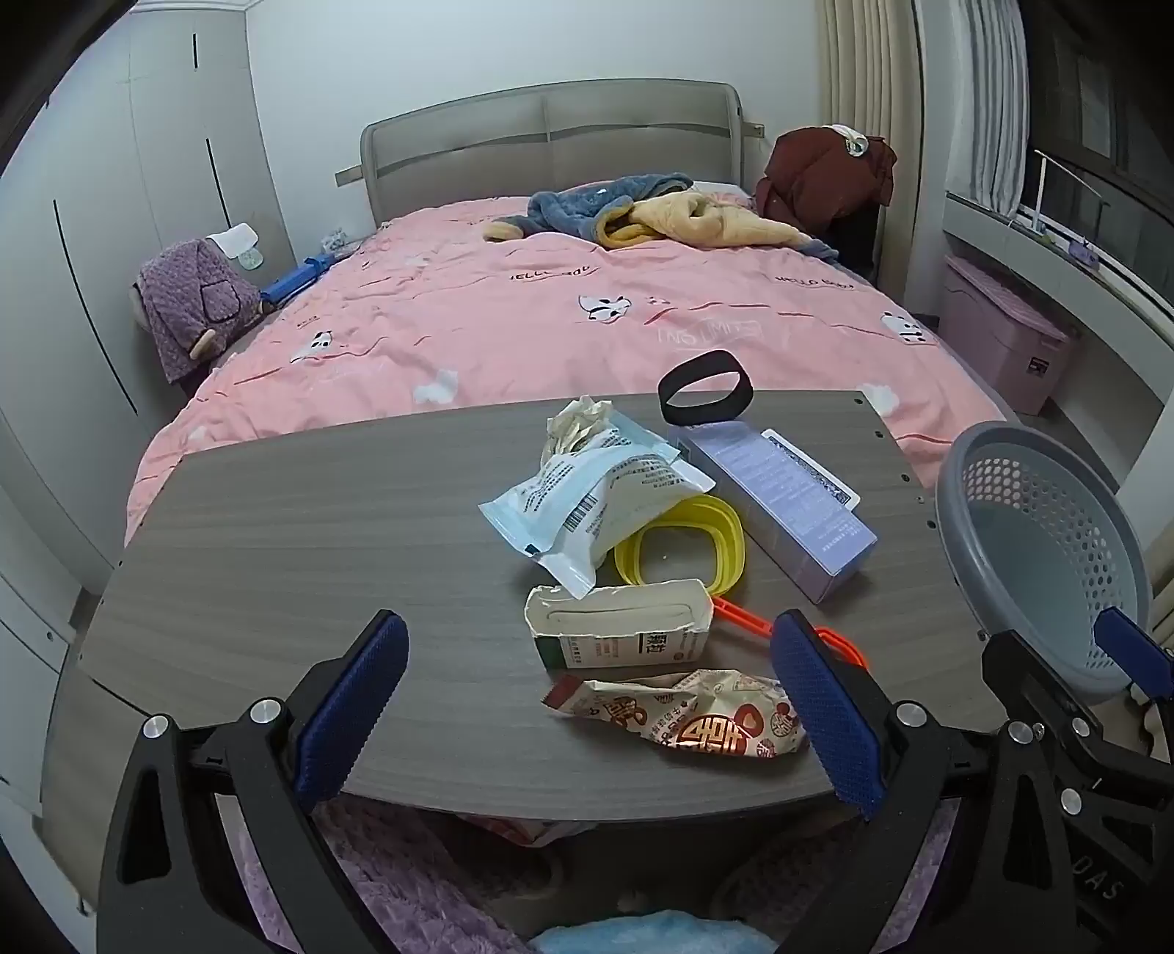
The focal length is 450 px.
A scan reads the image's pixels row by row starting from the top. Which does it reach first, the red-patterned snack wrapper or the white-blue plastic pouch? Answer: the white-blue plastic pouch
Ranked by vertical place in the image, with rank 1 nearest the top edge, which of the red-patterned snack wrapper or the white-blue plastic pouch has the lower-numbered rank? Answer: the white-blue plastic pouch
